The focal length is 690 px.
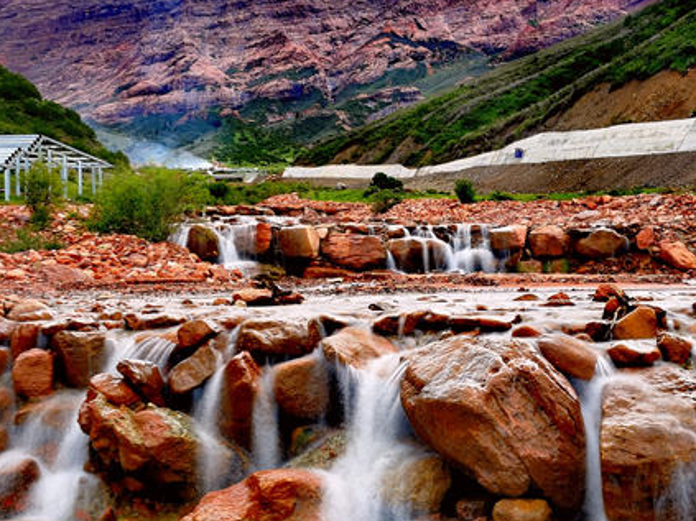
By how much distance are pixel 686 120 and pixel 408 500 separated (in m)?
35.2

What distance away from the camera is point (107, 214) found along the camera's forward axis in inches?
684

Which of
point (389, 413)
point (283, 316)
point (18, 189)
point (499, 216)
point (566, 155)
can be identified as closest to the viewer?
point (389, 413)

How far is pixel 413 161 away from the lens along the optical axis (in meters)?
58.8

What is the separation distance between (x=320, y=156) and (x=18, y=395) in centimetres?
7078

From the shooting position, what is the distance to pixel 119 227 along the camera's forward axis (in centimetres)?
1738

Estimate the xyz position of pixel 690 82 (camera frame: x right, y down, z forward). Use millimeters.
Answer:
(19006, -9782, 37565)

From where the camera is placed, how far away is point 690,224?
15.5 meters

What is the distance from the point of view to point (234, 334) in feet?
21.6

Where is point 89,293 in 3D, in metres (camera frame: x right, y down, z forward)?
(-4.27, 0.59, 11.88)

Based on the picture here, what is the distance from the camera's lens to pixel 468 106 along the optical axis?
65965 millimetres

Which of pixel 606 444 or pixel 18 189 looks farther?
pixel 18 189

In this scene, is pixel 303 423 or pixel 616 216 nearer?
pixel 303 423

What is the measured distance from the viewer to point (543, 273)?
15027 millimetres

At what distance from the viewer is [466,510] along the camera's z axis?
15.5ft

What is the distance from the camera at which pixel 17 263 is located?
12.9 m

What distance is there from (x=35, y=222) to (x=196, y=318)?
12.3 meters

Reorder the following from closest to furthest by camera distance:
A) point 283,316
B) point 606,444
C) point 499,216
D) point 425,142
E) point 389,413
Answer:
point 606,444
point 389,413
point 283,316
point 499,216
point 425,142

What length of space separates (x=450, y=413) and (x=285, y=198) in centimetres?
2689

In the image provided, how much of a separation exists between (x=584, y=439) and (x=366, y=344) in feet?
7.60

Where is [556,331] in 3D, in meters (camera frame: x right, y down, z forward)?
(2.00, 0.68, 6.40)

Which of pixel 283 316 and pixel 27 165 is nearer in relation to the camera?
pixel 283 316

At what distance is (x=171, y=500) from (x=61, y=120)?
6550 centimetres
